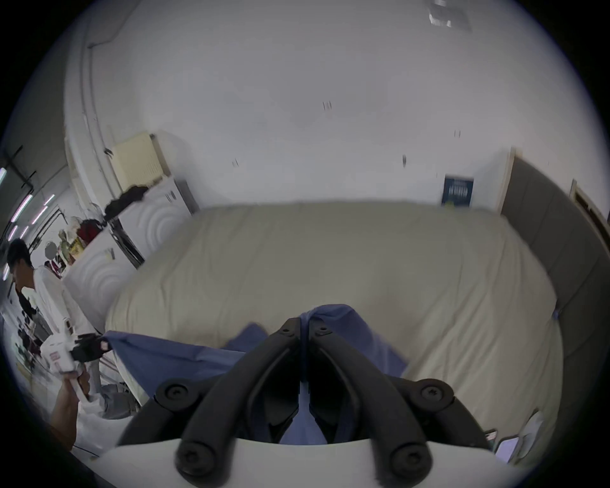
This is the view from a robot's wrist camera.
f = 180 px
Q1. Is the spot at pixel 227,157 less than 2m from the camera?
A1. yes

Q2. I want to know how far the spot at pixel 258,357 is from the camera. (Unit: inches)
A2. 2.6in

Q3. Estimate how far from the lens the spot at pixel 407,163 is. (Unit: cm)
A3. 73.1cm

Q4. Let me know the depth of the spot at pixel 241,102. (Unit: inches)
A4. 29.9in

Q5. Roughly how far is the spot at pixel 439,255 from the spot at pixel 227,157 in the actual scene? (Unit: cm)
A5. 125.5cm

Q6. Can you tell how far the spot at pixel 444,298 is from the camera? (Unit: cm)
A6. 37.8cm

